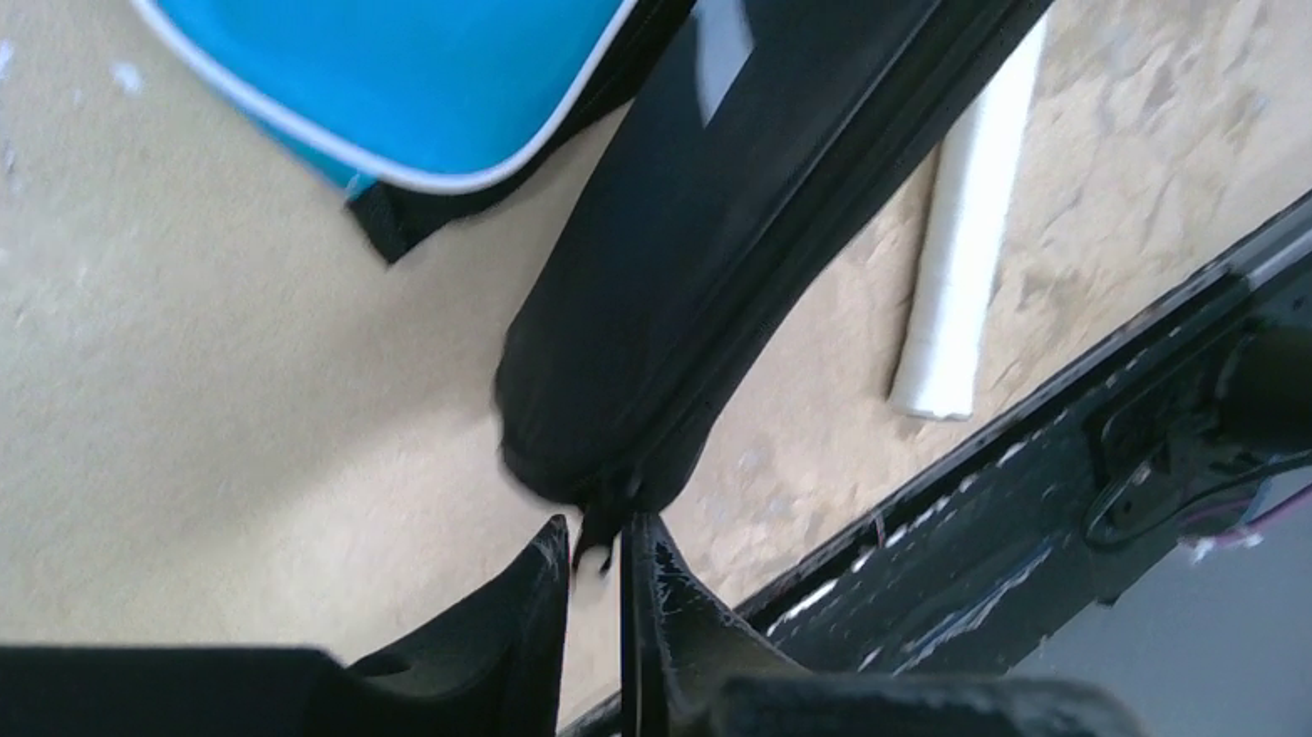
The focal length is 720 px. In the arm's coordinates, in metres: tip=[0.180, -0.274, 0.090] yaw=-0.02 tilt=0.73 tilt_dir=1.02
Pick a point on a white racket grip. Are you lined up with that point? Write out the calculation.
White racket grip: at (967, 252)
Going straight down, the gripper lands at: (510, 436)
Offset right in the image: about 0.160 m
Offset up in the image: about 0.057 m
Image right, in the arm's axes = (cos(yaw), sin(yaw)) = (cos(-0.02), sin(-0.02)) = (1.000, -0.020)
Image up, in the arm's axes = (-sin(yaw), cos(yaw)) = (0.020, 1.000)
Move = offset right * image right + offset up * image up = 0.160 * (1.000, -0.020) + 0.057 * (0.020, 1.000) = (0.161, 0.054) m
New position = tip + move = (0.180, -0.274) + (0.161, 0.054) = (0.341, -0.220) m
Distance to move = sqrt(0.161^2 + 0.054^2) = 0.170 m
Lined up (within 0.02 m)? 0.170 >= 0.02, so no
